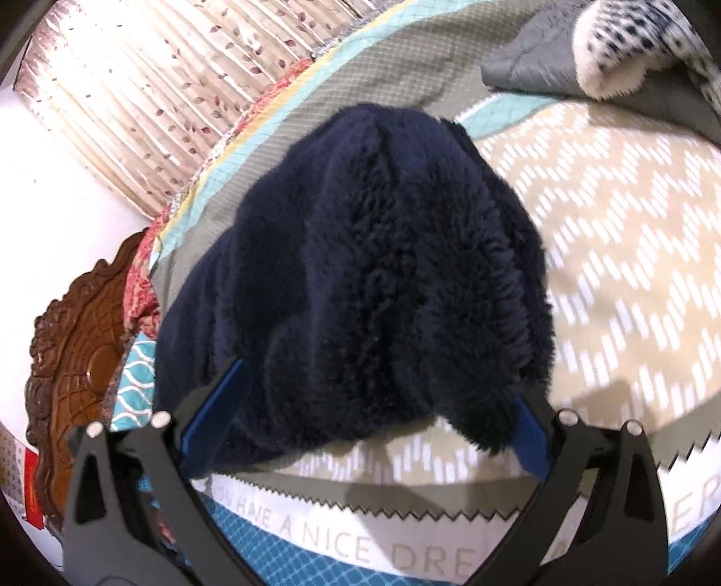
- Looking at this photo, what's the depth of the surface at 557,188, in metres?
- The camera is 0.151 metres from the surface at 557,188.
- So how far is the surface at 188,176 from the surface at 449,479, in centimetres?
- They're about 145.7 centimetres apart.
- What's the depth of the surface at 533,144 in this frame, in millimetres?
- About 182 millimetres from the camera.
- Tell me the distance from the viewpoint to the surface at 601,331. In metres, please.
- Depth: 0.095 metres.
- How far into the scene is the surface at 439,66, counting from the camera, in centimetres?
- The surface at 439,66 sits about 32.5 centimetres away.
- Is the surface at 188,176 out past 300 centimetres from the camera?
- no
